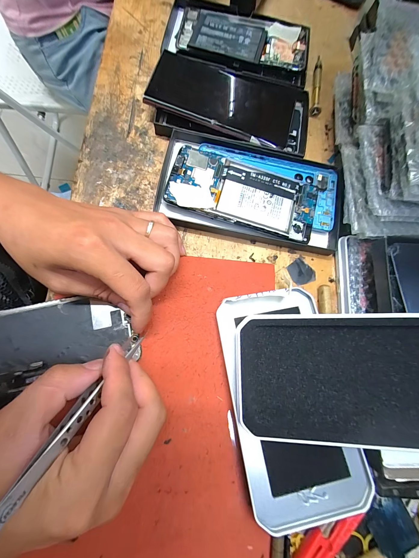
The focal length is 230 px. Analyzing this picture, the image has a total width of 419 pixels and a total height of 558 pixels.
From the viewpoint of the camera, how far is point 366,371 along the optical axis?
0.584 ft

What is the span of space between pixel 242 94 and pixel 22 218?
0.837ft

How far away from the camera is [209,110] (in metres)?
0.249

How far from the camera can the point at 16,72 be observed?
0.585 meters

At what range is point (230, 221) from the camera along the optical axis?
0.765 ft

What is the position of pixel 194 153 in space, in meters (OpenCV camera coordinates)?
(-0.015, -0.130, 0.242)

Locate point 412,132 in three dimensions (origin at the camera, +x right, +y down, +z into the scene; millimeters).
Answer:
(146, -105, 167)

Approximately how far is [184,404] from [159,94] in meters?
0.302

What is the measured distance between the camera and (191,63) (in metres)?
0.260

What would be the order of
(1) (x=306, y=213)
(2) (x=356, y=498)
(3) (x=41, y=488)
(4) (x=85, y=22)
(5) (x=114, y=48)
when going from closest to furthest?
(3) (x=41, y=488) → (2) (x=356, y=498) → (1) (x=306, y=213) → (5) (x=114, y=48) → (4) (x=85, y=22)

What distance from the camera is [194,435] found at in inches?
7.59

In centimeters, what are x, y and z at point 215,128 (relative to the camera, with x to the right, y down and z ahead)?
(0.6, -16.3, 25.2)

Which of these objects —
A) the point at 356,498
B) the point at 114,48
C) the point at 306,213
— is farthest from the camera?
the point at 114,48

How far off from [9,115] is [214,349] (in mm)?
1260

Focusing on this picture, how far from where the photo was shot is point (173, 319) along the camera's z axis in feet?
0.698

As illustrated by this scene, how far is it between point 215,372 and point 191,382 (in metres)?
0.023

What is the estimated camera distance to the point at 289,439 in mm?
173

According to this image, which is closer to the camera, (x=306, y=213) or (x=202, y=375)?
(x=202, y=375)

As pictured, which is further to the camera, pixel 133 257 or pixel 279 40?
pixel 279 40

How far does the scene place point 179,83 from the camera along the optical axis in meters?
0.242

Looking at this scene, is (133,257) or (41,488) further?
(133,257)

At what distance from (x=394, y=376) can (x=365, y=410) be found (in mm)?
33

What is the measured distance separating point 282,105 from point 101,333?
30.8cm
